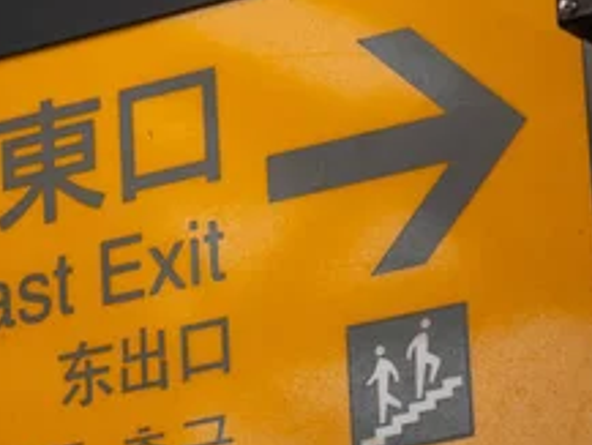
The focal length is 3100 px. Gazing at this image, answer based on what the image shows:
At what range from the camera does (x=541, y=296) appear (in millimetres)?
4059

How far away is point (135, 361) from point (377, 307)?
0.37 m

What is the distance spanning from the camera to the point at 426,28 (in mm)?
4256

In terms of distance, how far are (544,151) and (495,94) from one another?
0.39 ft

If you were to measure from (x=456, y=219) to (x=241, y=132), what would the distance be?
40 cm

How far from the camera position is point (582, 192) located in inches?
160

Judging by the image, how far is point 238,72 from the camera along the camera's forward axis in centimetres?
441

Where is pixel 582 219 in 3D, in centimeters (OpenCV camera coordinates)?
(37, 0, 406)

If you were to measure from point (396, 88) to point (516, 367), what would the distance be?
46cm

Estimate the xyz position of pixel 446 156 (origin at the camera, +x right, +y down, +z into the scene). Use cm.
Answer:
(20, -9, 418)

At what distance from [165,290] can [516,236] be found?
528mm

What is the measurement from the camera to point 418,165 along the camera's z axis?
13.8ft

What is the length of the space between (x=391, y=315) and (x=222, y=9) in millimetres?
575

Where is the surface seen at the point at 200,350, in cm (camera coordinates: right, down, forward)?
(-13, 18, 427)

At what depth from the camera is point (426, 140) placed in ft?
13.8

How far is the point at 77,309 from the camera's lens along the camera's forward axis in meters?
4.40

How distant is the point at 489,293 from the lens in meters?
4.08

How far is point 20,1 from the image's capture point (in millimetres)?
4650
